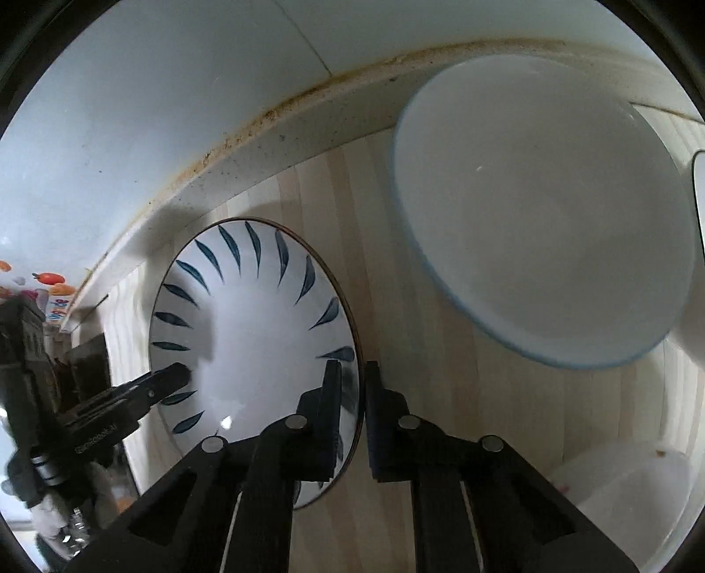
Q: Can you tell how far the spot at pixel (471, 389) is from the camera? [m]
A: 0.118
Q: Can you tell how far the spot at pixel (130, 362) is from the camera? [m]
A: 0.243
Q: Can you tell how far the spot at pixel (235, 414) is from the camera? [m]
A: 0.166
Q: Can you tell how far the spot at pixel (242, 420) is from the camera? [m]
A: 0.164
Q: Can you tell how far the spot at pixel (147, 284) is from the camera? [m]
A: 0.228
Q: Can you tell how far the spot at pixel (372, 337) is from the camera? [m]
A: 0.138
